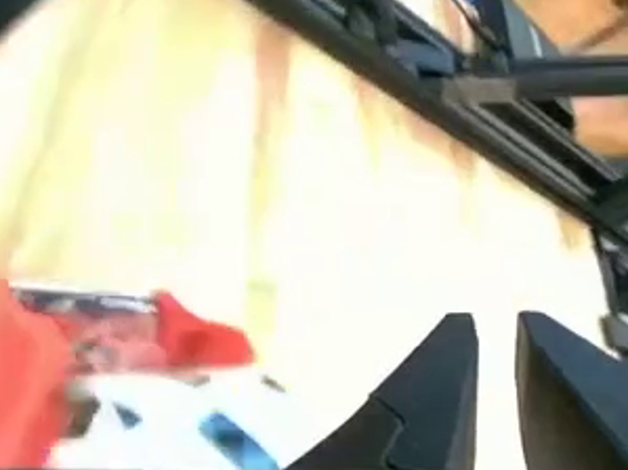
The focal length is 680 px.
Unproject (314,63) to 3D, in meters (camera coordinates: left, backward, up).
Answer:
(-0.001, -0.402, 0.100)

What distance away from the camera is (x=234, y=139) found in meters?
0.33

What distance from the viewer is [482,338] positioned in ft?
1.30

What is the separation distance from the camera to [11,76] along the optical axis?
0.896 feet

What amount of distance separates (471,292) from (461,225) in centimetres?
4.8

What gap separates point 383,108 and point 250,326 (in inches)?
7.69

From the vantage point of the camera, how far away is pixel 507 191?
495 mm

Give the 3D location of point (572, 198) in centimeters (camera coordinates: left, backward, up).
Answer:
(-21.5, -54.2, 3.1)

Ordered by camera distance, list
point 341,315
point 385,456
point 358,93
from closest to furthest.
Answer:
point 385,456 → point 341,315 → point 358,93

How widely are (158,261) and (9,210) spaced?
0.06m

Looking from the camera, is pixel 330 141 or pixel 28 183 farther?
pixel 330 141

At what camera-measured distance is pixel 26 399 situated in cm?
21.6

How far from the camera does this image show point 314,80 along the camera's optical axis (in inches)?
15.59

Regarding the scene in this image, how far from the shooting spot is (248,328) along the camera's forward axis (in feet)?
0.96

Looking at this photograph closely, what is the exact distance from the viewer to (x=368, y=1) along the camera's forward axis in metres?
0.42

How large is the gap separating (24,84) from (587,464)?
262 millimetres

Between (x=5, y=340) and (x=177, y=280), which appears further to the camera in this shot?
(x=177, y=280)
